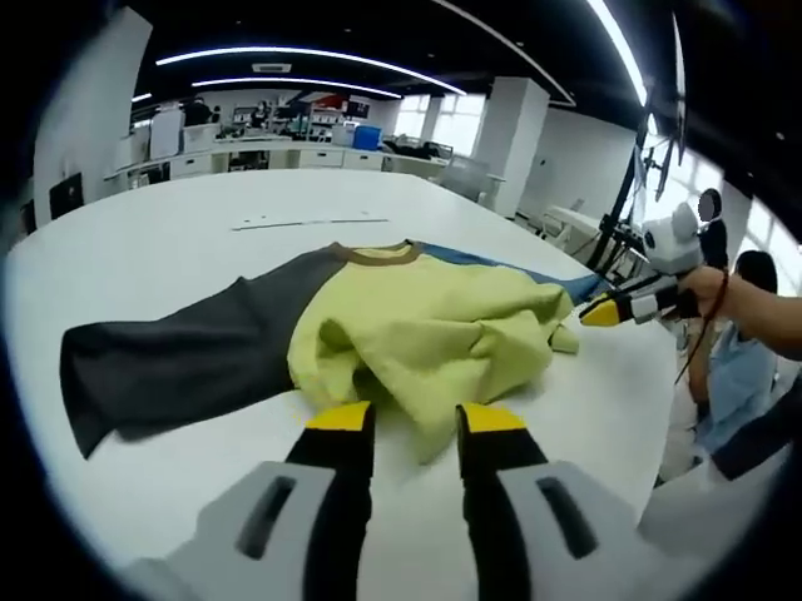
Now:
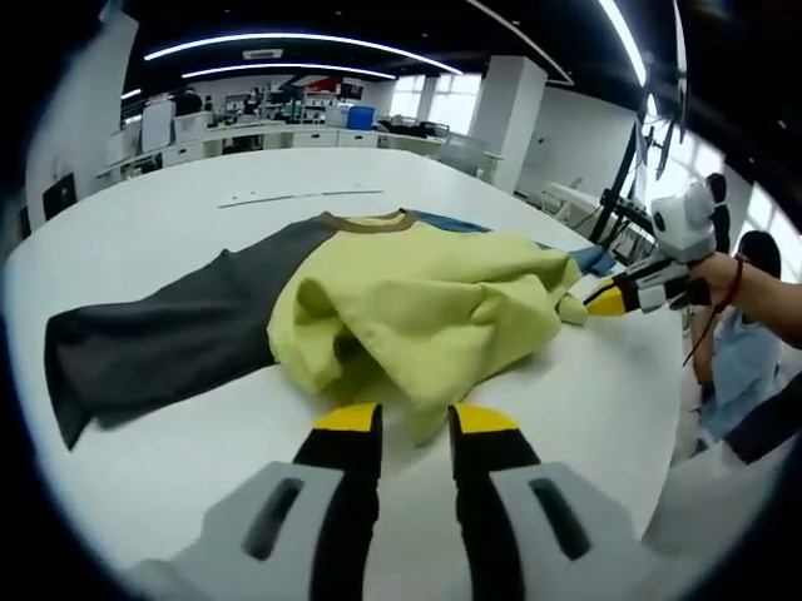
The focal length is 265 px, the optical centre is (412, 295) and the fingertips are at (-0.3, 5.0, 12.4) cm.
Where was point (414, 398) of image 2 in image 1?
[420, 423]
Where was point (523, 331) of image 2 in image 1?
[517, 363]
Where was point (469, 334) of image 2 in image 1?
[469, 367]
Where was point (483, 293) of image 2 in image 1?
[481, 330]
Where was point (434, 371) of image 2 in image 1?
[438, 399]
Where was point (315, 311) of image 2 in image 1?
[333, 345]
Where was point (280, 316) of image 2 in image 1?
[298, 346]
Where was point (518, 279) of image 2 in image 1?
[513, 316]
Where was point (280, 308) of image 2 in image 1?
[298, 339]
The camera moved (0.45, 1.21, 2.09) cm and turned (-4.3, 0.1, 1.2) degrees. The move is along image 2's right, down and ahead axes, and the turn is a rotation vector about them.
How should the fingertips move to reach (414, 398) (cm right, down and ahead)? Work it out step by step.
Same point in image 1: (420, 423)
Lens distortion: small
Without the rotation = (420, 423) rotated by (4.3, -0.1, -1.2) degrees = (422, 399)
Shift in x = 422 - 414 = 8 px, too small to triangulate
Estimated depth: about 11.9 cm
Right of the camera: about 0.1 cm
Down from the camera: about 4.9 cm
Offset = (right, down, depth) - fingertips = (0.1, 4.9, 11.9) - (-0.3, 5.0, 12.4) = (0.4, -0.1, -0.5) cm
Between the fingers? yes
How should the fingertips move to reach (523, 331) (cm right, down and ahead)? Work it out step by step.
Same point in image 1: (517, 363)
Lens distortion: small
Without the rotation = (517, 363) rotated by (4.3, -0.1, -1.2) degrees = (516, 340)
Shift in y = 340 - 331 = 9 px, too small to triangulate
Estimated depth: about 17.1 cm
Right of the camera: about 7.7 cm
Down from the camera: about 2.5 cm
Offset = (right, down, depth) - fingertips = (7.7, 2.5, 17.1) - (-0.3, 5.0, 12.4) = (8.0, -2.5, 4.7) cm
Between the fingers? no
